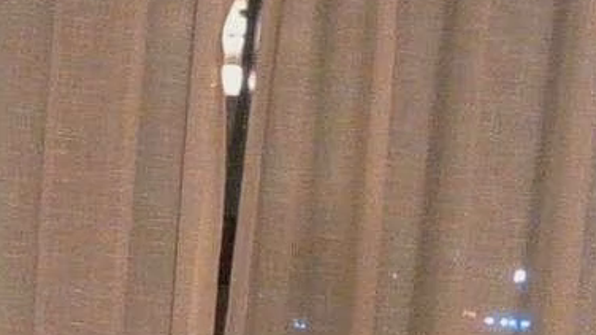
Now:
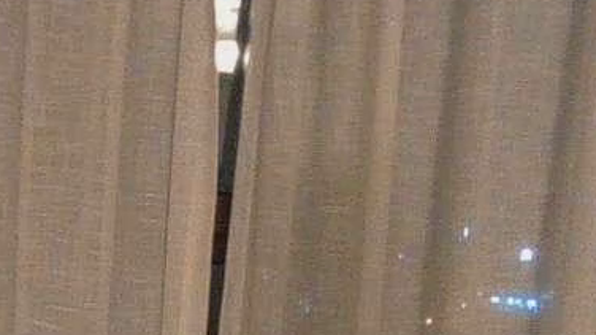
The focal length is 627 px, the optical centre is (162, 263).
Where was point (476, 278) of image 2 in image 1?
[463, 300]
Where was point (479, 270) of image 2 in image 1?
[465, 292]
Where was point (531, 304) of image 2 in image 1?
[514, 324]
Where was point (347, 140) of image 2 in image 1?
[344, 171]
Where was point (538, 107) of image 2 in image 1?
[518, 142]
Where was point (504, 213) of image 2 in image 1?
[489, 239]
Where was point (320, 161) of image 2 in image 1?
[319, 189]
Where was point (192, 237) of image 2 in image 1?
[200, 258]
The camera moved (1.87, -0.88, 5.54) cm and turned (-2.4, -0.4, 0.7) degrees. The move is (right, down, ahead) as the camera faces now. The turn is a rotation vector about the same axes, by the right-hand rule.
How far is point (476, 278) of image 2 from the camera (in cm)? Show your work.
Same point in image 1: (463, 300)
Lens distortion: small
Without the rotation = (463, 300) rotated by (2.4, 0.4, -0.7) degrees = (468, 270)
Parallax in x = 468 - 476 = -8 px, too small to triangulate
Estimated depth ~ 72.9 cm
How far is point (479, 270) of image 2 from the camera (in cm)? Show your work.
Same point in image 1: (465, 292)
Lens distortion: small
Without the rotation = (465, 292) rotated by (2.4, 0.4, -0.7) degrees = (470, 262)
Parallax in x = 470 - 479 = -9 px, too small to triangulate
Estimated depth ~ 72.8 cm
